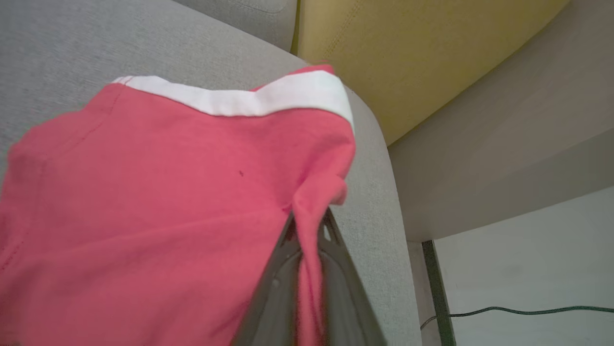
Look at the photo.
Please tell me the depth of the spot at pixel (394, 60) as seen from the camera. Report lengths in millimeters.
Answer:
393 mm
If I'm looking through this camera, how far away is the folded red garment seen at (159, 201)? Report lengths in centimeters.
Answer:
15.6 cm
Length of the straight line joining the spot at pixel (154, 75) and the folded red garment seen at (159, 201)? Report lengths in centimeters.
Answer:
11.8 cm
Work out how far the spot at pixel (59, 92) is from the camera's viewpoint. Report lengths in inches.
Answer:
6.0 in
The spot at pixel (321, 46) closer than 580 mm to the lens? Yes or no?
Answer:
yes
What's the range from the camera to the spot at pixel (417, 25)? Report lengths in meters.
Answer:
0.344 m
